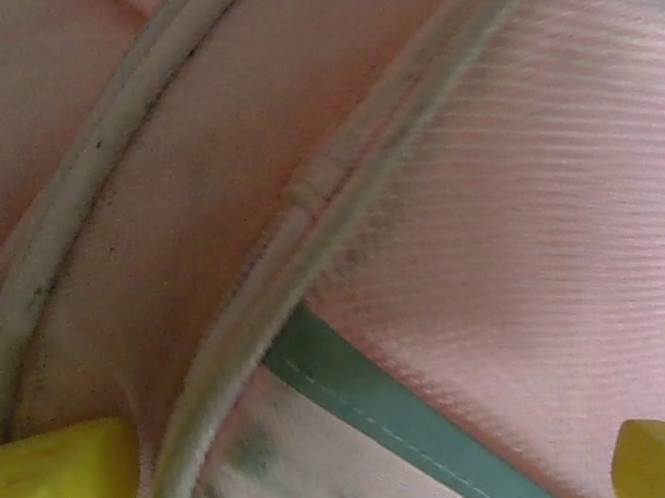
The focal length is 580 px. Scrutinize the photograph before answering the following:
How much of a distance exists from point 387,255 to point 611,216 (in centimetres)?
4.9

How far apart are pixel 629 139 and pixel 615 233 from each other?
0.75 inches

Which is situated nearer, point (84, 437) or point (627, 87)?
point (84, 437)

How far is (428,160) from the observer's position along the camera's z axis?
3.81 inches

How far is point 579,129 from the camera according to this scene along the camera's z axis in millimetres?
107

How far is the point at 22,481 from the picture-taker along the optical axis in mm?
72

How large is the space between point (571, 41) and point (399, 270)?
0.05 m

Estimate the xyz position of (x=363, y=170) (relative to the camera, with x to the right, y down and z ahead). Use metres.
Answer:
(0.005, -0.013, 0.093)

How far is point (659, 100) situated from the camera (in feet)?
0.37

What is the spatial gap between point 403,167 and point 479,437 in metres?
0.05

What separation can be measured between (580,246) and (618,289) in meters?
0.01

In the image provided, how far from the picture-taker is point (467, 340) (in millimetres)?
103

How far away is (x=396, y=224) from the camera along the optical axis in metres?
0.10

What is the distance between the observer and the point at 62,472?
74 mm

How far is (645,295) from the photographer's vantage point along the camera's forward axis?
0.12 metres

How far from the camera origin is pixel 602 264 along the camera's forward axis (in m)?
0.11

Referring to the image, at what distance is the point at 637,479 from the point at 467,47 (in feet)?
0.24

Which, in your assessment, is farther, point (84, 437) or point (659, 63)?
point (659, 63)

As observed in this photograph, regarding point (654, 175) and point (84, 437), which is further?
point (654, 175)

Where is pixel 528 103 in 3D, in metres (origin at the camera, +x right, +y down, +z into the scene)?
(0.035, -0.026, 0.102)

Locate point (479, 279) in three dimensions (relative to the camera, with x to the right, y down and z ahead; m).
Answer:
(0.027, 0.005, 0.103)
